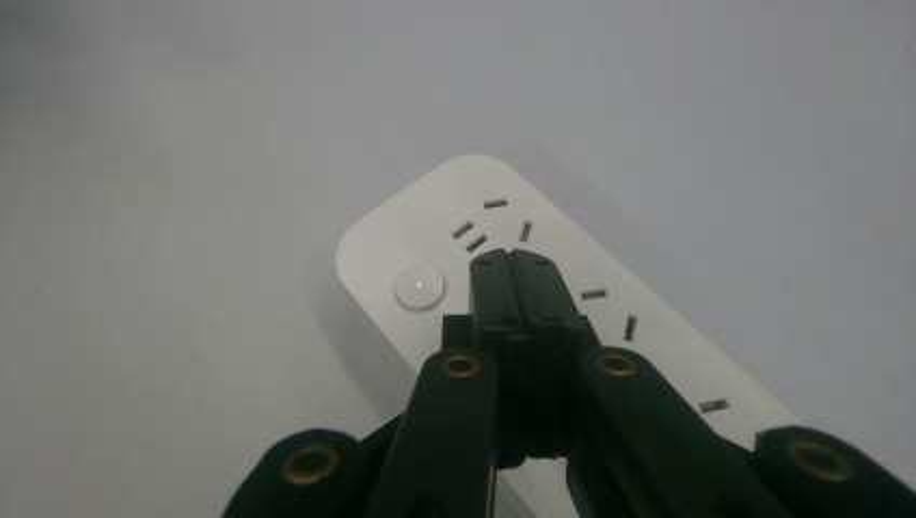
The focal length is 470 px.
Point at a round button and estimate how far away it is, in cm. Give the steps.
Pixel: (422, 281)
Edge pixels: (394, 287), (443, 287)
Apparent span = 443 - 394 = 49 px
True span ≈ 1.4 cm
Distance from the camera = focal length × true span / apparent span = 470 × 1.4 / 49 = 13.4 cm
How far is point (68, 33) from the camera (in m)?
0.239
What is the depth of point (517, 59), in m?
0.231
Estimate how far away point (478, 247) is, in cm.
14.5
